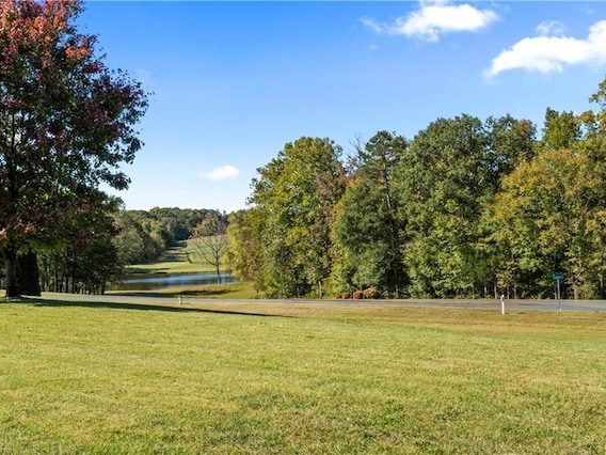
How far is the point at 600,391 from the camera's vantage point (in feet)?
26.0

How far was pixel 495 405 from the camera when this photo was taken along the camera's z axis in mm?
6876

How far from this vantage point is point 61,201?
18.3 m

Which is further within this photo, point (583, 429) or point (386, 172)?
point (386, 172)

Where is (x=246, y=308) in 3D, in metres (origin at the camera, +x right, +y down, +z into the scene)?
(-3.76, 5.41, 35.03)

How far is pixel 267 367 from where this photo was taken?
8.67 m

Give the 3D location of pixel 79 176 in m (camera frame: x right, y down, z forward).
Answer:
(-8.08, -1.83, 18.81)

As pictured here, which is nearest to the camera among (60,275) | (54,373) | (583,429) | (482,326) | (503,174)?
(583,429)

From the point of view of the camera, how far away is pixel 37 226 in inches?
657

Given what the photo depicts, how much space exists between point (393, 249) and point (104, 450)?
145 feet

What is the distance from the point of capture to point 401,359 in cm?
978

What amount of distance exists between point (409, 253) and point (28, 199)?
33.8 meters

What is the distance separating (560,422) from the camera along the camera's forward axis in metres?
6.33

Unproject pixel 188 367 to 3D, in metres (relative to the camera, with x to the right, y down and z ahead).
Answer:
(-1.84, 2.25, 8.38)

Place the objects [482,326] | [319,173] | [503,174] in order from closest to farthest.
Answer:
[482,326]
[503,174]
[319,173]

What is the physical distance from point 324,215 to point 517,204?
18.9 metres

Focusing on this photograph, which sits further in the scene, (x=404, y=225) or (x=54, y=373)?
(x=404, y=225)

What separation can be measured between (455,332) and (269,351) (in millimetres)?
8746

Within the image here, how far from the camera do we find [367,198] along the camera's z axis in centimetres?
4777

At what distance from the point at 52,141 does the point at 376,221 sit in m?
34.0

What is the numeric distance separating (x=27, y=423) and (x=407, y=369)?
578 cm

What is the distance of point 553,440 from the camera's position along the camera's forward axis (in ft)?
18.8

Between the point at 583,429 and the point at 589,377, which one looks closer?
the point at 583,429
